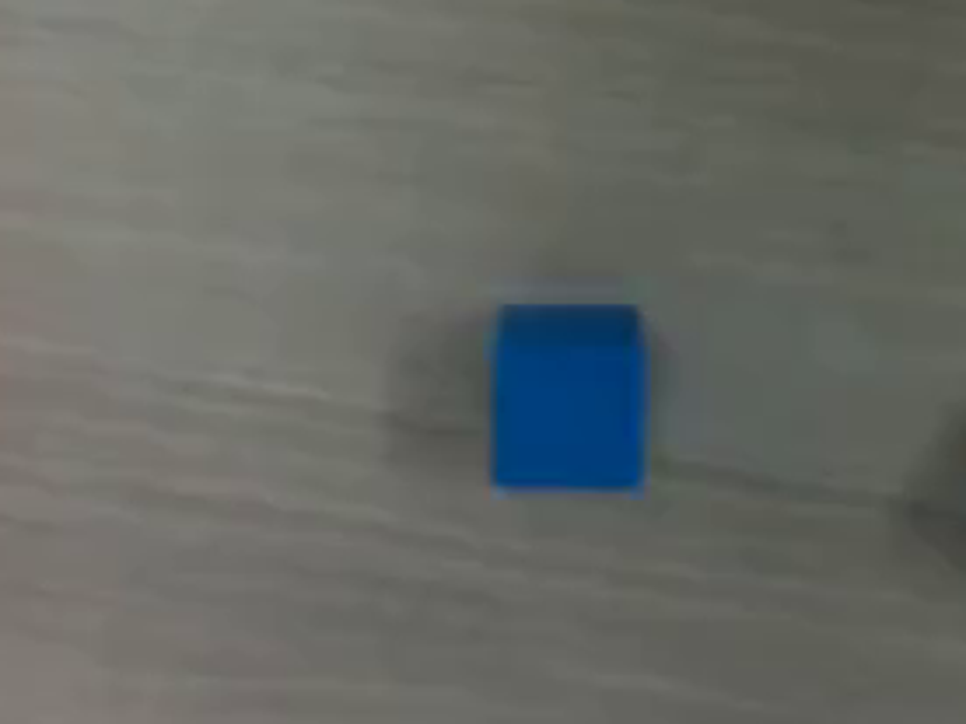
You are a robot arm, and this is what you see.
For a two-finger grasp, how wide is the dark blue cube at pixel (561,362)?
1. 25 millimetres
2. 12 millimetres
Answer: 1
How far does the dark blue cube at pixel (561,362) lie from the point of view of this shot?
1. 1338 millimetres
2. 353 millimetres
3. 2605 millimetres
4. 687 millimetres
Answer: 2
